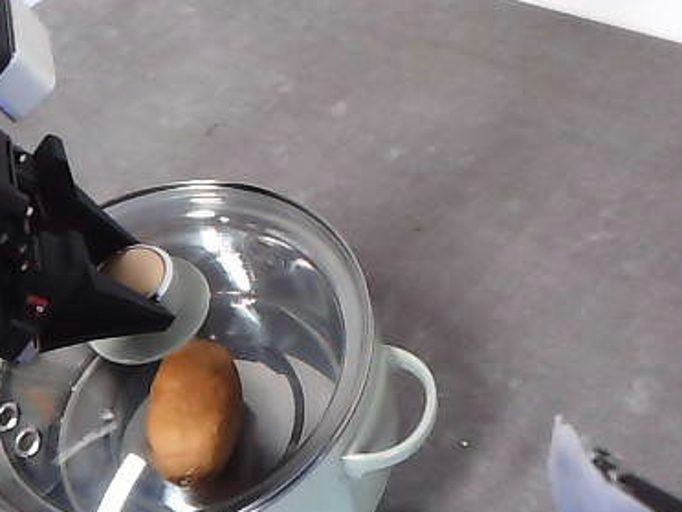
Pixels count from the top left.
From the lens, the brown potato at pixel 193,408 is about 462 mm away.
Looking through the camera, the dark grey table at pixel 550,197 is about 665 mm away.
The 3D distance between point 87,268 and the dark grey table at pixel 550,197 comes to 404 mm.
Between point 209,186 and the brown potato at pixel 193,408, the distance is 144 mm.
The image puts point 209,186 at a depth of 521 mm.
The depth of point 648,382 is 555 mm.
